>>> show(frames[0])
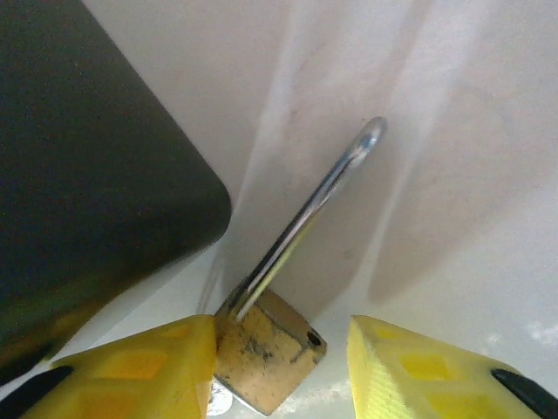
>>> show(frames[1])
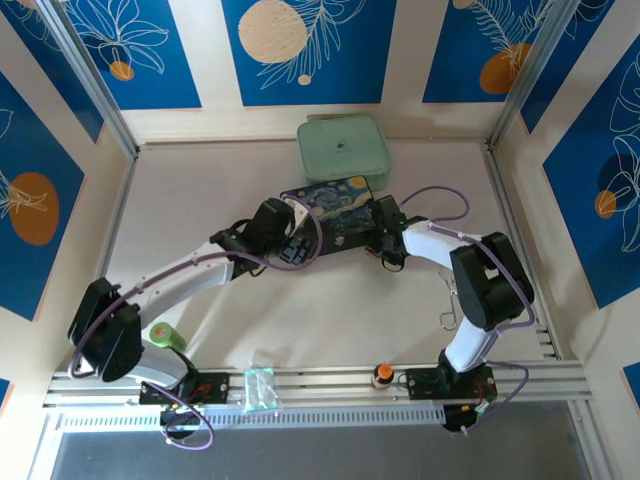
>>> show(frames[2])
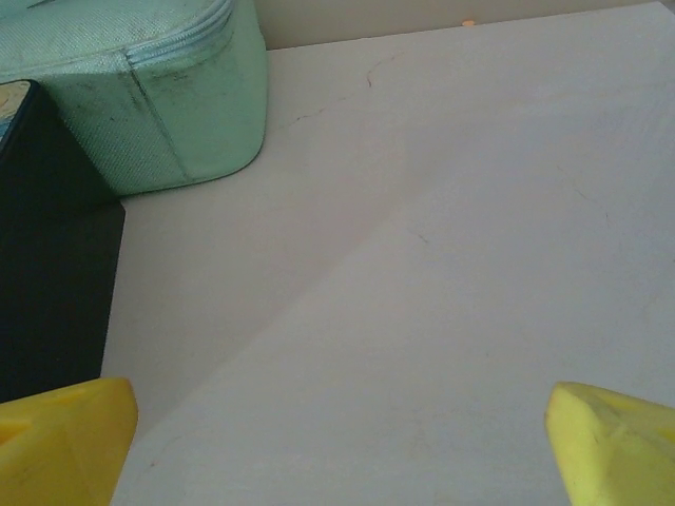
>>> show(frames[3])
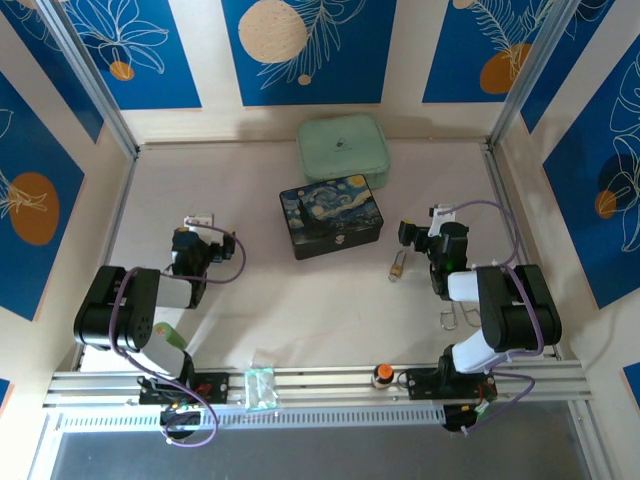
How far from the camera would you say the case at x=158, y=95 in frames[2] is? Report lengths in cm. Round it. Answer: 22 centimetres
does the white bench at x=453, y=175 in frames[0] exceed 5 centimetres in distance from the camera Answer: yes
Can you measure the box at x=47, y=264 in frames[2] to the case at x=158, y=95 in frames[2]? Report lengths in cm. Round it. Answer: 10 centimetres
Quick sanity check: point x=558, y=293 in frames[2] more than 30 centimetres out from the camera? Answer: no
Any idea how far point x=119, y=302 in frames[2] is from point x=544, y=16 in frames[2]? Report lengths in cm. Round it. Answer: 41 centimetres
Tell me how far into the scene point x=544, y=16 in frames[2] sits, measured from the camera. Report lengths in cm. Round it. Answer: 37 centimetres
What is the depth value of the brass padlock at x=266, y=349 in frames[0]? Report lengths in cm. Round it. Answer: 9 centimetres
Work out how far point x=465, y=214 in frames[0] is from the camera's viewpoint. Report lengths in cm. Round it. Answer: 9 centimetres
